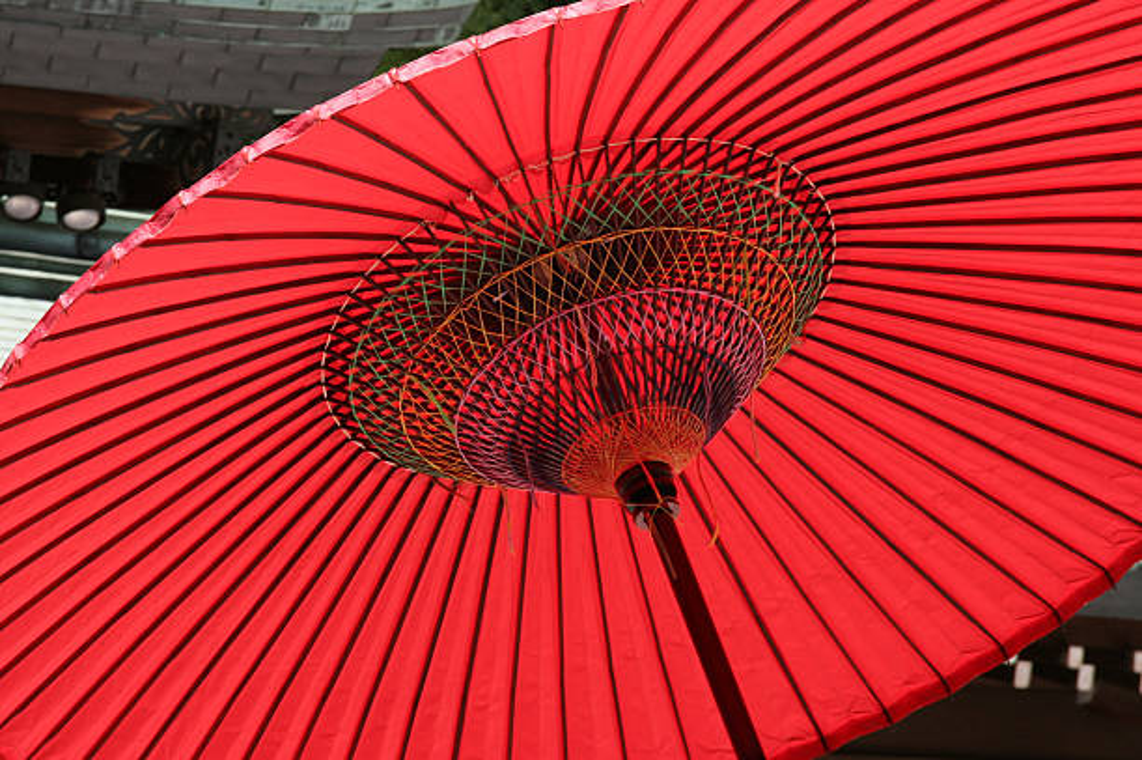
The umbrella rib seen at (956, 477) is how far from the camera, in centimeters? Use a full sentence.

The z-distance from the camera to the umbrella rib seen at (956, 477) is 249.4 centimeters.

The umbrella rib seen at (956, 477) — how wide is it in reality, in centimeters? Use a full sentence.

To fit around the umbrella rib seen at (956, 477), the fingers should spread 1.0 centimeters.

